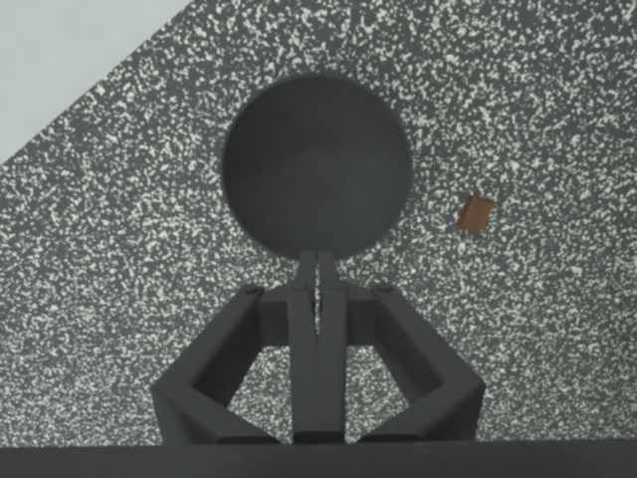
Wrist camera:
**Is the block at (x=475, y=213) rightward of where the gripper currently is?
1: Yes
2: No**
1

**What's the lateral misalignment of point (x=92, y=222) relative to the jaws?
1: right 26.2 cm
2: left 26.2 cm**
2

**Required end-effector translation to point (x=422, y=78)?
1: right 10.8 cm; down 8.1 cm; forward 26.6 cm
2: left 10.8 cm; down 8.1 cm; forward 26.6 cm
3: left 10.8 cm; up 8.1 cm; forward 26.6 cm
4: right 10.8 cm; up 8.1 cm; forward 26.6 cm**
4

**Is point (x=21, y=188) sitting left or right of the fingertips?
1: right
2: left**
2

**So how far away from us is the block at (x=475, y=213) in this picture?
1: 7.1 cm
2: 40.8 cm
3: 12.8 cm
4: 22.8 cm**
2

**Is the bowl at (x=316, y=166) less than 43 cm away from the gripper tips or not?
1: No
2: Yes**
2

